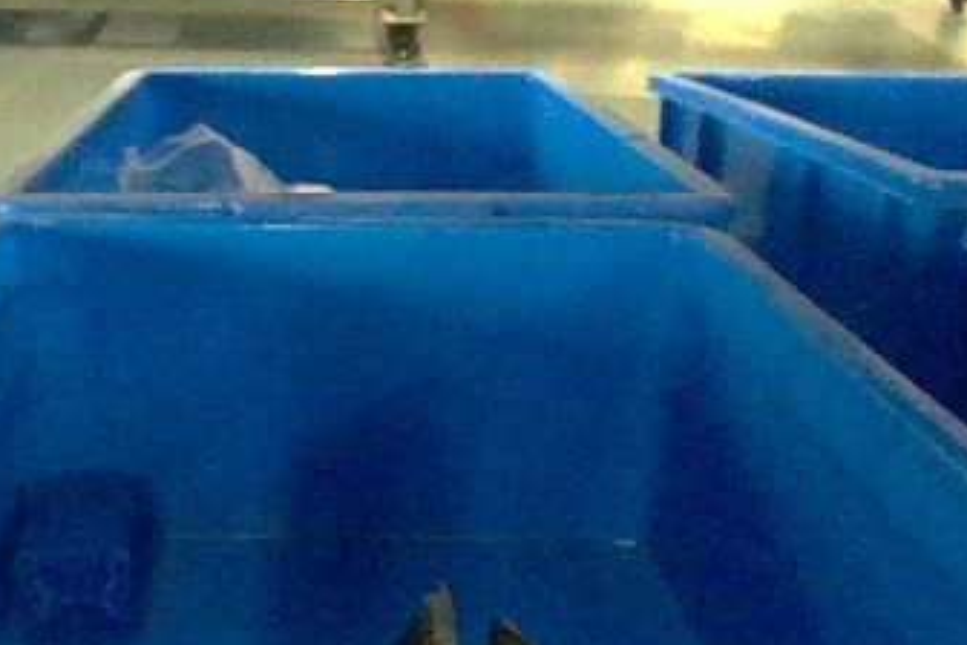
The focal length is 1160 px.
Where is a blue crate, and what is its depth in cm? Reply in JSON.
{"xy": [525, 125], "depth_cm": 94.5}
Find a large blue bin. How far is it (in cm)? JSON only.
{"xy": [859, 177], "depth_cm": 59.8}
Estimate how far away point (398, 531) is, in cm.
55.4
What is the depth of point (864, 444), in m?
0.338
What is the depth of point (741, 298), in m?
0.438
